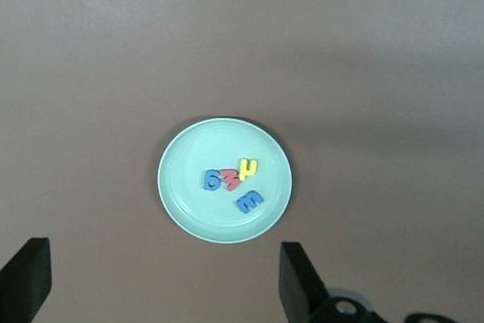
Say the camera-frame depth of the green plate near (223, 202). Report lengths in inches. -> 24.1 inches
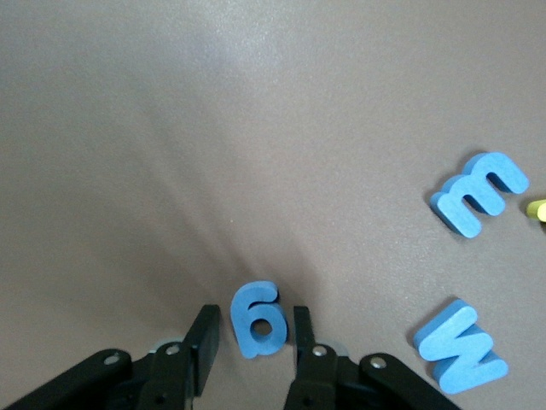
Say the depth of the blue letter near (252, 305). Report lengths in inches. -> 5.9 inches
